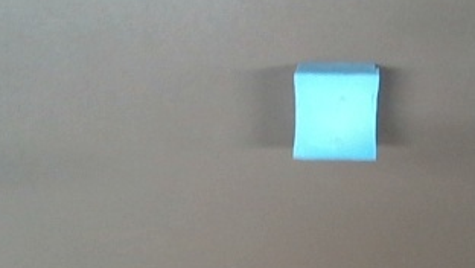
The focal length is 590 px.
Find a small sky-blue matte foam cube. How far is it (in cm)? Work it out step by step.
Pixel: (335, 92)
Edges: (296, 111), (376, 111)
Size in pixels = 376 − 296 = 80 px
Real size ≈ 5.6 cm
Distance from the camera = focal length × real size ÷ size in pixels = 590 × 5.6 ÷ 80 = 41.3 cm
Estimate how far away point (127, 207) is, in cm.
49.4
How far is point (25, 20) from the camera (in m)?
0.452
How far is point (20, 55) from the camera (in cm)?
46.0
